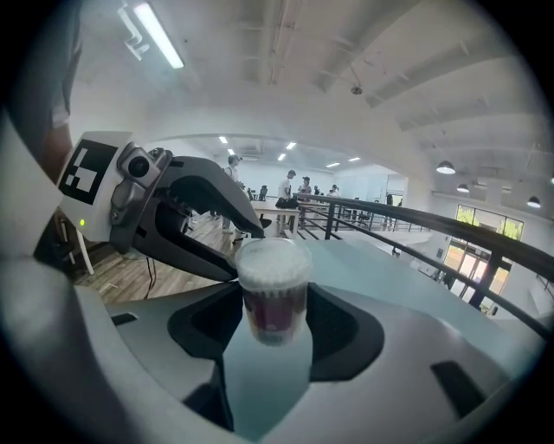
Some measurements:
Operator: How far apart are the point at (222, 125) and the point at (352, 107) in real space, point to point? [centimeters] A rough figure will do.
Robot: 323cm
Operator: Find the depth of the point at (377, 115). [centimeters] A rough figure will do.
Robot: 258cm
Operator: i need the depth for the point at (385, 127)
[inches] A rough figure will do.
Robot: 106in
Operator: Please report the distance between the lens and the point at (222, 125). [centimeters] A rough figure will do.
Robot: 231cm
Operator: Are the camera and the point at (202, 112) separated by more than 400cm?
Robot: no
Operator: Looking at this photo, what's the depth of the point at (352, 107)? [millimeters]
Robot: 2489mm
